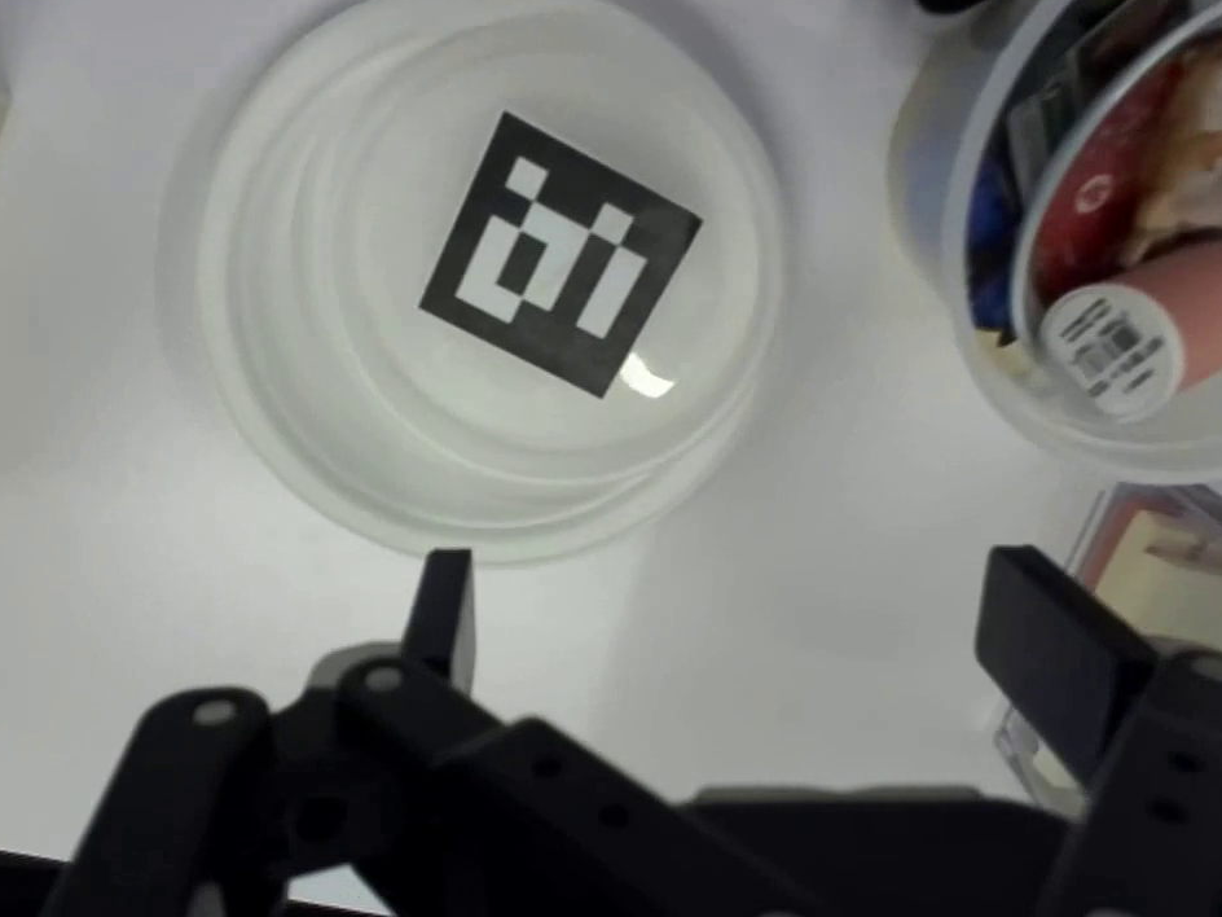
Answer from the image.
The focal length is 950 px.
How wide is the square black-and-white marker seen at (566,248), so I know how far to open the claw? 5.5 centimeters
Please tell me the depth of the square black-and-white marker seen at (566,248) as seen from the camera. 23.8 centimeters
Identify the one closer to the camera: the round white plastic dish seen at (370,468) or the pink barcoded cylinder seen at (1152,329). The pink barcoded cylinder
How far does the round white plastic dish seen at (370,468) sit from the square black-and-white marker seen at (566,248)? 8.2 centimeters
